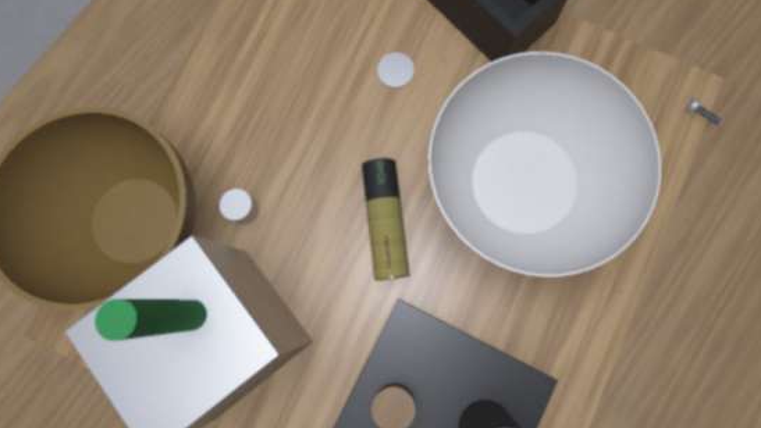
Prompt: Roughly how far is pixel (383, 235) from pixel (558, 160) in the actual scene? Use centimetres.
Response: about 12 centimeters

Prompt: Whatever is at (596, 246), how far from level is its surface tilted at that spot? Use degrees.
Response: about 65°

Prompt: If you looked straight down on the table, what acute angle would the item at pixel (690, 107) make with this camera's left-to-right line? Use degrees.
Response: about 36°

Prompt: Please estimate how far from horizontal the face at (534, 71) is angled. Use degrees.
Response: about 71°

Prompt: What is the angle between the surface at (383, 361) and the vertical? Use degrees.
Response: about 90°

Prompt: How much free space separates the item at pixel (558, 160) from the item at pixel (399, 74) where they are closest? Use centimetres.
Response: about 5 centimeters

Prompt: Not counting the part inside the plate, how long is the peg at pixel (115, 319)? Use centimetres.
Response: about 6 centimeters

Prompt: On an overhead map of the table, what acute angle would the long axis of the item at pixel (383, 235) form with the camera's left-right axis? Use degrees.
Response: about 83°

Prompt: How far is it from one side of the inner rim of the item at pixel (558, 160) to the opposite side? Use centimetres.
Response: about 12 centimeters

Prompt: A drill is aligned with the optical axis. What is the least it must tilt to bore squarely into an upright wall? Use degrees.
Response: about 80°

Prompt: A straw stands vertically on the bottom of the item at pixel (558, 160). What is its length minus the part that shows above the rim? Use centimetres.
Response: about 5 centimeters

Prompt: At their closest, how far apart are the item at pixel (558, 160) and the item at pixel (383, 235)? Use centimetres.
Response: about 3 centimeters

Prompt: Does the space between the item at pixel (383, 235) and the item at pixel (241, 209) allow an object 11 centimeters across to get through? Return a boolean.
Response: false

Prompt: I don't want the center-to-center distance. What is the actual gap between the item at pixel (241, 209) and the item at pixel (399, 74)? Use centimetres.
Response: about 11 centimeters

